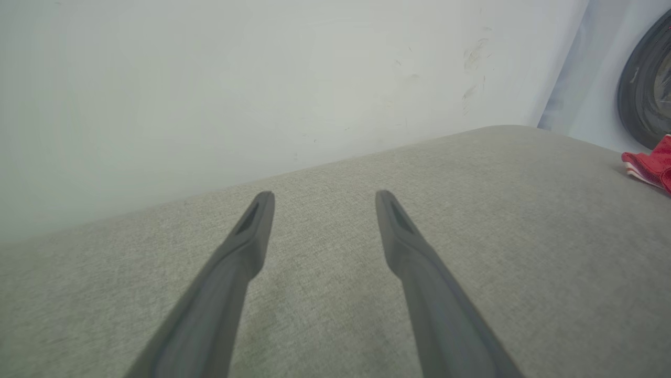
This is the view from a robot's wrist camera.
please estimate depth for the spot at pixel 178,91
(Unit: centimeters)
34.4cm
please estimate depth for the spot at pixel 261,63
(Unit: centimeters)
38.3cm
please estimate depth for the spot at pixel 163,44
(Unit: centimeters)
31.4cm
